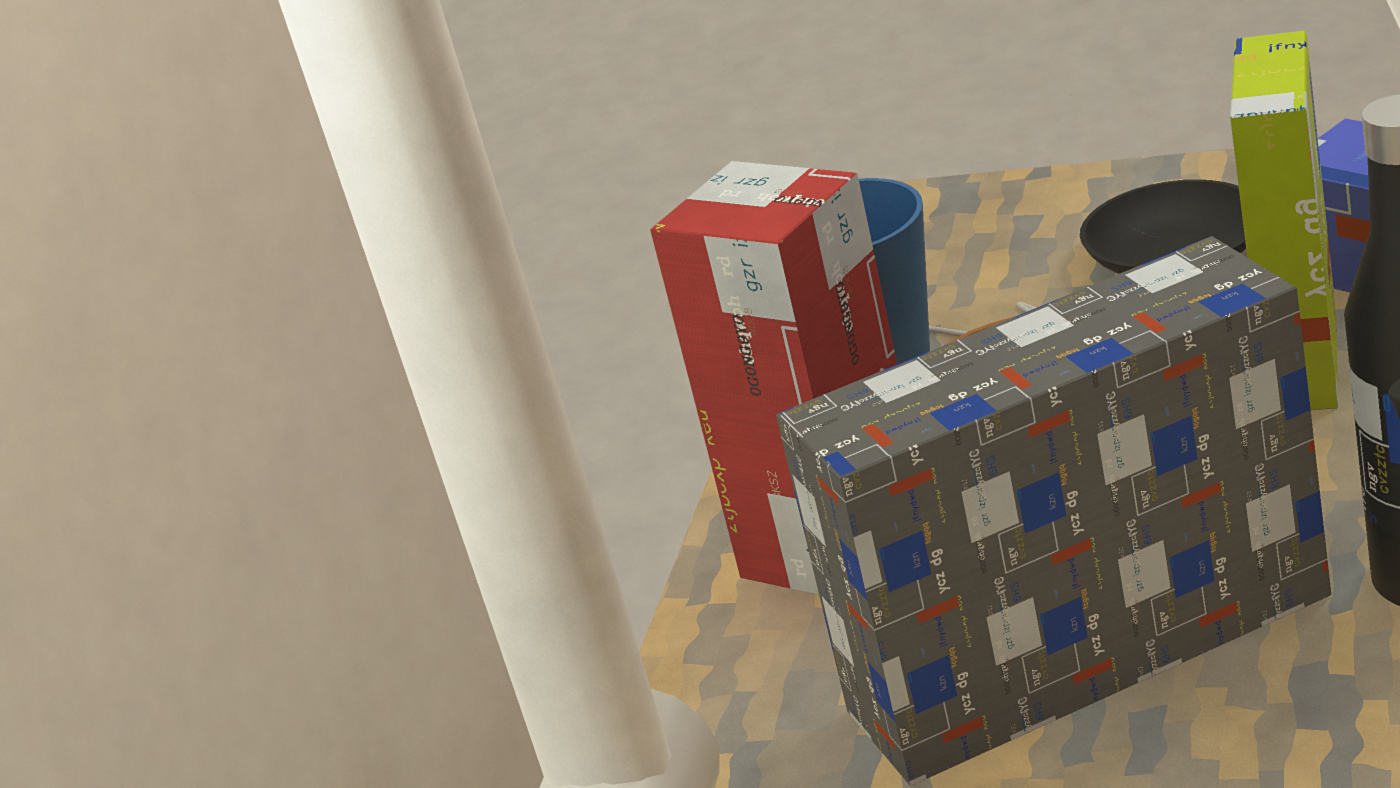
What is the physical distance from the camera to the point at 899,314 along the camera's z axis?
1.305 metres

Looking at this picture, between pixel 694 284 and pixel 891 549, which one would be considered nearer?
pixel 891 549

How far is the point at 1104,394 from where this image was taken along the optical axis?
100.6 cm

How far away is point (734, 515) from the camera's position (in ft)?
3.916

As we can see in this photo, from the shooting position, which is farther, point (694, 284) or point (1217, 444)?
point (694, 284)

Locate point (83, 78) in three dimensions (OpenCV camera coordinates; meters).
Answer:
(-0.318, -0.163, 1.255)

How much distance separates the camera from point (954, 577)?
1.015m

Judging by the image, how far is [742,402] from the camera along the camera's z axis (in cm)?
114.7

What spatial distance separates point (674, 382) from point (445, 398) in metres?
2.439

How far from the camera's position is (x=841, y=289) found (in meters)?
1.125

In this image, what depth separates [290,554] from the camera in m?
1.435

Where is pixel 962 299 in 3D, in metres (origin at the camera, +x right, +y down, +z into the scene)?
(0.152, -0.055, 1.413)

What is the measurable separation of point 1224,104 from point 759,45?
90.5 cm

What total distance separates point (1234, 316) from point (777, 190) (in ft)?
0.738

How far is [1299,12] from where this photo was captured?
3.770 metres

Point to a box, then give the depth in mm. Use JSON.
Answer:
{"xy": [770, 333], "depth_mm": 1111}

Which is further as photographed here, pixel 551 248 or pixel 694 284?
pixel 551 248

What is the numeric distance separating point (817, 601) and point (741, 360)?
0.134m
